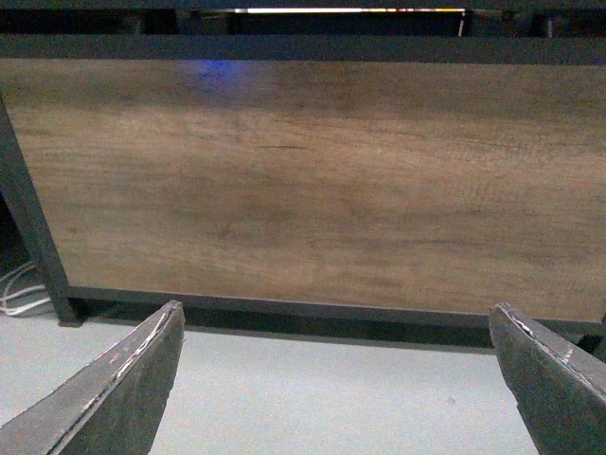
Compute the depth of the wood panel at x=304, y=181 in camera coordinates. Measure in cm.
around 54.7 cm
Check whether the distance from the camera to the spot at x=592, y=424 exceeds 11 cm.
no
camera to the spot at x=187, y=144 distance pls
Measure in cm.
around 53.3 cm
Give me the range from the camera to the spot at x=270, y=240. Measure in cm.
around 60.9 cm
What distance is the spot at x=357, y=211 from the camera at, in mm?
around 567 mm
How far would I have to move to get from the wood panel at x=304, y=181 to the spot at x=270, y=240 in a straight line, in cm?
around 11.9 cm
